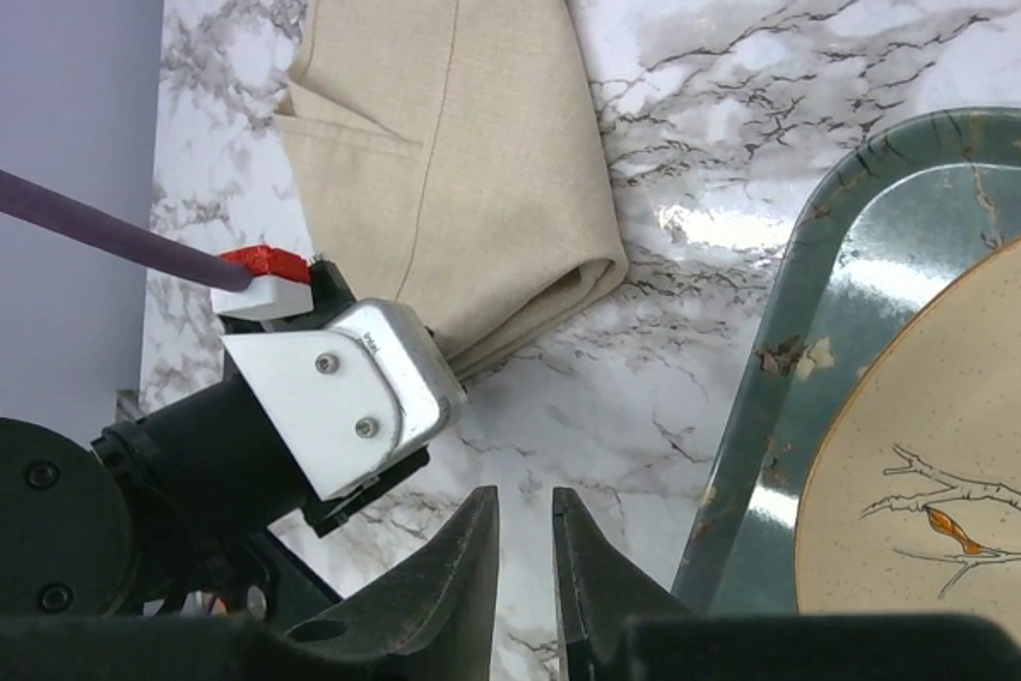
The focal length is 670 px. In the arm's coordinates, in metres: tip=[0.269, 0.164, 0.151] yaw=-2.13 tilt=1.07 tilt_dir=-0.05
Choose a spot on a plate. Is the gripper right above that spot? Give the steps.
Plate: at (948, 491)
Spot straight below the gripper: (773, 465)
Error right in the image ≈ 0.061 m
Error up in the image ≈ -0.005 m
Image right, in the arm's axes = (cos(yaw), sin(yaw)) = (cos(-2.13), sin(-2.13)) = (-0.531, -0.848)
Image up, in the arm's axes = (-sin(yaw), cos(yaw)) = (0.848, -0.531)
Move = error right × image right + error up × image up = 0.061 × (-0.531, -0.848) + (-0.005) × (0.848, -0.531) = (-0.037, -0.049) m
Goal = tip + move = (0.269, 0.164) + (-0.037, -0.049) = (0.232, 0.115) m
Distance to move = √((-0.037)² + (-0.049)²) = 0.061 m
Lined up (within 0.02 m)? 0.061 ≥ 0.02, so no
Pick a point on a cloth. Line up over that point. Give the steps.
Cloth: at (438, 120)
Spot straight below the gripper: (773, 465)
Error right in the image ≈ -0.185 m
Error up in the image ≈ 0.183 m
Image right, in the arm's axes = (cos(yaw), sin(yaw)) = (cos(-2.13), sin(-2.13)) = (-0.531, -0.848)
Image up, in the arm's axes = (-sin(yaw), cos(yaw)) = (0.848, -0.531)
Move = error right × image right + error up × image up = -0.185 × (-0.531, -0.848) + 0.183 × (0.848, -0.531) = (0.253, 0.060) m
Goal = tip + move = (0.269, 0.164) + (0.253, 0.060) = (0.522, 0.224) m
Distance to move = √(0.253² + 0.060²) = 0.260 m
Lined up to begin with (within 0.02 m)? 0.260 ≥ 0.02, so no
